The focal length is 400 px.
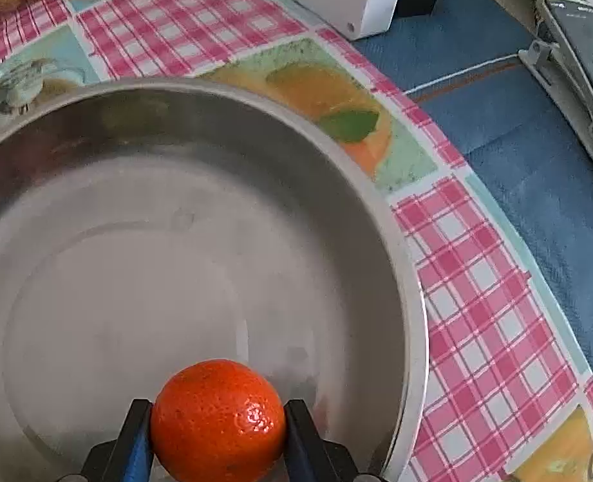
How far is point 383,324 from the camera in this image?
0.135 m

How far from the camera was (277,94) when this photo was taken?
0.678ft

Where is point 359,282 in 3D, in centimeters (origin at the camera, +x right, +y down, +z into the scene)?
(2.4, 1.5, 14.7)

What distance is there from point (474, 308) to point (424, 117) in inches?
4.18

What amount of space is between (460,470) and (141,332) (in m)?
0.148

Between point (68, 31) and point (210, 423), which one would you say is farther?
point (68, 31)

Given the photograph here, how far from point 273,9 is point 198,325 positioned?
0.217 m

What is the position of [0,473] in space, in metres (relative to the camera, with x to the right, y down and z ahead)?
(-0.129, 0.102, 0.116)

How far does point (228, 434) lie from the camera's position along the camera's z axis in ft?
0.303

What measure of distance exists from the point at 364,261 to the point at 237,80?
0.131 metres

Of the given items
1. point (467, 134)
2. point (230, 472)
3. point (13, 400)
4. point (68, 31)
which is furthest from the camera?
point (68, 31)

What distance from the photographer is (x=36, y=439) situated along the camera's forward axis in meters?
0.127

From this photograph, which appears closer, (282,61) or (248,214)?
(248,214)

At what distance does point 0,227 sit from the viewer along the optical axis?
0.161 metres

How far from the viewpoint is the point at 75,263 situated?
16.1cm

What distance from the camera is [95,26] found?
23.2 centimetres

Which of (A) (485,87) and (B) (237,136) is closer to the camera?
(B) (237,136)

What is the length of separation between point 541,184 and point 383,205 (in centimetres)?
12.9

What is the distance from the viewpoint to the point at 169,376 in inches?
5.73

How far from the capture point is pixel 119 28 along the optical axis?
0.756ft

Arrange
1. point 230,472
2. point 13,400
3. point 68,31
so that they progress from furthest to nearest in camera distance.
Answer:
point 68,31, point 13,400, point 230,472

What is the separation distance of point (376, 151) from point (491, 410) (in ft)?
0.432

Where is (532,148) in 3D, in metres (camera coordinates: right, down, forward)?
(0.148, -0.062, 0.210)
